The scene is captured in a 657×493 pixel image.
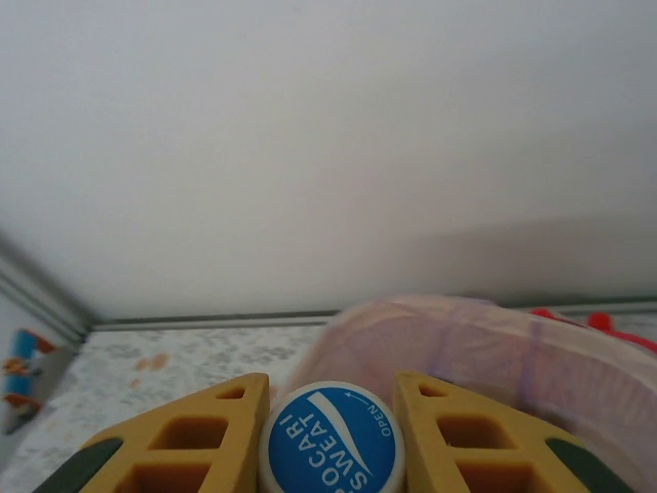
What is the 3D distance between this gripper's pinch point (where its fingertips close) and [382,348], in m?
0.26

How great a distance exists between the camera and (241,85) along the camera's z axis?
18.07 inches

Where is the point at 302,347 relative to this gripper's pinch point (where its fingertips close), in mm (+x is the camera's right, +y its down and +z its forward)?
(-46, 137, 586)

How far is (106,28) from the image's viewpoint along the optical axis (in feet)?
1.45

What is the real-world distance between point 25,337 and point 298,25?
0.84 meters

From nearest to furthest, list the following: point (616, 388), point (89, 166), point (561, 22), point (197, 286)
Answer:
1. point (616, 388)
2. point (561, 22)
3. point (89, 166)
4. point (197, 286)

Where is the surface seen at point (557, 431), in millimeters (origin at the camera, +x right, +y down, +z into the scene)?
(37, 30, 66)

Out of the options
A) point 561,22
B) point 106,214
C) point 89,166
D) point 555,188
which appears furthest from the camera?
point 106,214

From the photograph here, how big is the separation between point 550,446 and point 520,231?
1.739 ft

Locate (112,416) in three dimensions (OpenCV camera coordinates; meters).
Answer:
(-0.384, 0.302, 0.708)

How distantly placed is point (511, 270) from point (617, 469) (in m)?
0.35

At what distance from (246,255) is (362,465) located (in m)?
0.63

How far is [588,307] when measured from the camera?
1.924ft

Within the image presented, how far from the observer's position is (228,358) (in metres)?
0.71

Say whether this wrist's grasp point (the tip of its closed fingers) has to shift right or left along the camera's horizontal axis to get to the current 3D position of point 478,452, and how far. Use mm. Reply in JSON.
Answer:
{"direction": "right", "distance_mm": 22}

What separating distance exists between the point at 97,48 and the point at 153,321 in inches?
23.39

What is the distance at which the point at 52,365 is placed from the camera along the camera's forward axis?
0.88m

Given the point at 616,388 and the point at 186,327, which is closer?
the point at 616,388

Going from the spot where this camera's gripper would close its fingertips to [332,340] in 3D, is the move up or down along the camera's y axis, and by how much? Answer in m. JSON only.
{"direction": "down", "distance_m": 0.040}

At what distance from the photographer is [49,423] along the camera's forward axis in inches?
29.29

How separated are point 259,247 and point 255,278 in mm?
89

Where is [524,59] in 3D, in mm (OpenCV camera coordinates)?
(186, -178, 383)

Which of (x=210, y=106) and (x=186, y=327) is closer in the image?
(x=210, y=106)

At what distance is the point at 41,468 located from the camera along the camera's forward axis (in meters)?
0.68

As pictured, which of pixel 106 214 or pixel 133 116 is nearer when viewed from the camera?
pixel 133 116

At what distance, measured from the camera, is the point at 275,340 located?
0.71 meters

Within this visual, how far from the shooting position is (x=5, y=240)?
0.79 meters
